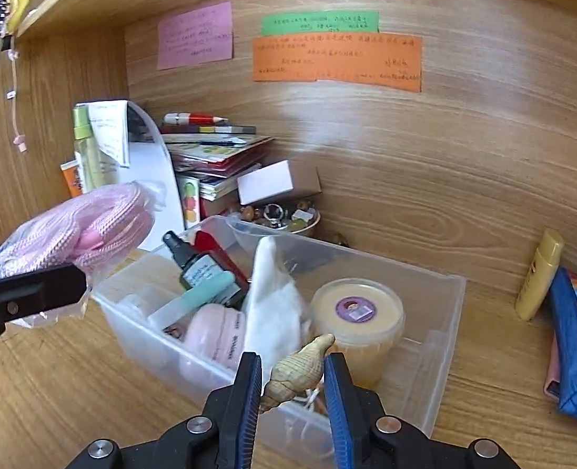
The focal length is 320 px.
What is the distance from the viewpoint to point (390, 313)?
0.210 meters

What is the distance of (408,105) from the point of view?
0.320 metres

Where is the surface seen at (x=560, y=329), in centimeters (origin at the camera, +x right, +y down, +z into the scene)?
(25.0, 7.5, 21.0)

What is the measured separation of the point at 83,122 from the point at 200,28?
0.206 metres

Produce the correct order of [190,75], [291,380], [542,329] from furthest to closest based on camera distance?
[190,75] > [542,329] > [291,380]

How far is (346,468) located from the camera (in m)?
0.059

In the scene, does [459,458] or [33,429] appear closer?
[459,458]

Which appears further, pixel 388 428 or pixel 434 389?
pixel 434 389

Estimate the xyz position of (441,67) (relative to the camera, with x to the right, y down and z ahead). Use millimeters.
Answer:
(158, -182, 285)

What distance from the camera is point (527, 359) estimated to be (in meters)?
0.240

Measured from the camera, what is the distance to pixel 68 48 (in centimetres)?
36.3

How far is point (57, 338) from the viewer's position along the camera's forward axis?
27.3cm

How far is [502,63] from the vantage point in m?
0.247

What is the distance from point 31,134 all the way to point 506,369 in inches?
25.81

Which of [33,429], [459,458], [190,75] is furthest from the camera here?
[190,75]

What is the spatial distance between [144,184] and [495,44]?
1.425ft

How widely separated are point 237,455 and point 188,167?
33.9 centimetres

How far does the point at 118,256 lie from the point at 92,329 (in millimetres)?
210

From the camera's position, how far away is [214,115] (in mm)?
445

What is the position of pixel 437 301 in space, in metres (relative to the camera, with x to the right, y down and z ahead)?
(0.124, 0.052, 0.245)

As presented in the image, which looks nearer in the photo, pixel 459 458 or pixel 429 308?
pixel 459 458

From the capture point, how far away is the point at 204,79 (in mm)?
426

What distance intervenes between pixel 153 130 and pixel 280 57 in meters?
0.177
